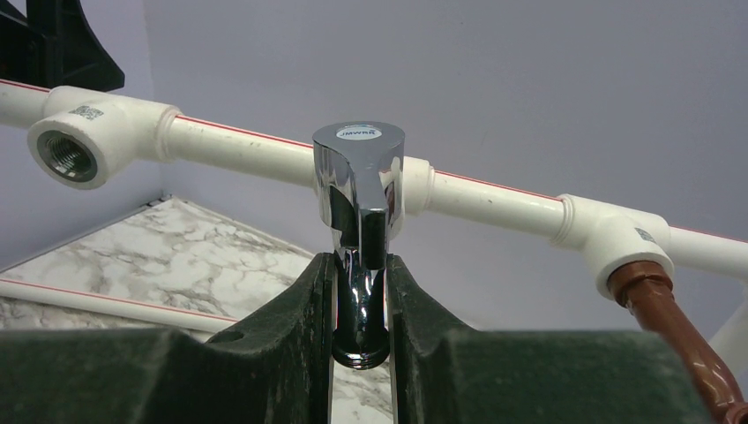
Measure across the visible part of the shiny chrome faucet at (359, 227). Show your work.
Actual size ≈ 8.0 cm
Edge pixels: (359, 122), (359, 368)
Size in pixels = 368 - 122 = 246 px
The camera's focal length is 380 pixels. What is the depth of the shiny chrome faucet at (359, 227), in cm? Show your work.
Distance = focal length × actual size / size in pixels = 380 × 8.0 / 246 = 12.4 cm
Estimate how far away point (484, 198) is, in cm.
21.8
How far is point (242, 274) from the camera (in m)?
0.683
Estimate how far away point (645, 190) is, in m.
0.499
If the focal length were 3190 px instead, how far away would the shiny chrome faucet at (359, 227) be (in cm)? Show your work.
Distance = focal length × actual size / size in pixels = 3190 × 8.0 / 246 = 103.7 cm
